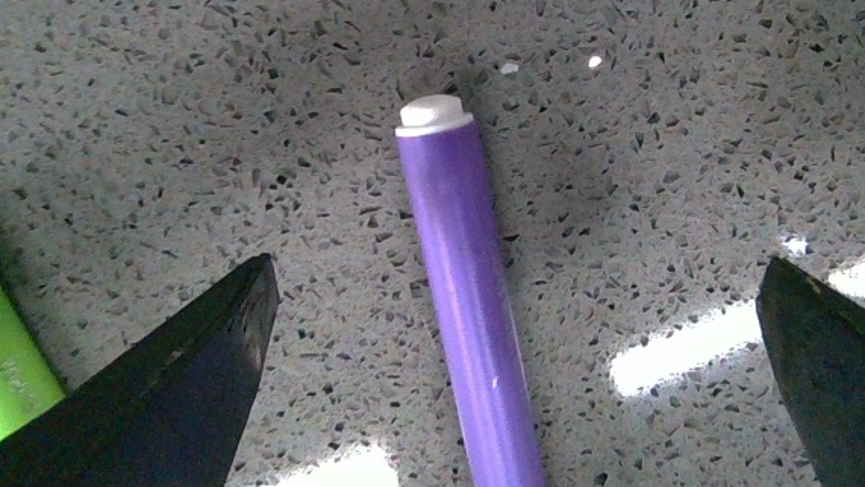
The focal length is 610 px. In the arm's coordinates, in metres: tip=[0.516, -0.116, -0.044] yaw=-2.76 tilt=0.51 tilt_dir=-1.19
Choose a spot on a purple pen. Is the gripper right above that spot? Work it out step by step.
Purple pen: at (470, 298)
Spot straight below the gripper: (500, 261)
Gap right in the image ≈ -0.006 m
Gap up in the image ≈ -0.007 m
Image right, in the arm's axes = (cos(yaw), sin(yaw)) = (cos(-2.76), sin(-2.76)) = (-0.928, -0.372)
Image up, in the arm's axes = (-sin(yaw), cos(yaw)) = (0.372, -0.928)
Move = gap right × image right + gap up × image up = -0.006 × (-0.928, -0.372) + (-0.007) × (0.372, -0.928) = (0.003, 0.009) m
Goal = tip + move = (0.516, -0.116) + (0.003, 0.009) = (0.519, -0.107) m
Length of the move = √(0.003² + 0.009²) = 0.009 m
Lined up (within 0.02 m)? 0.009 < 0.02, so yes
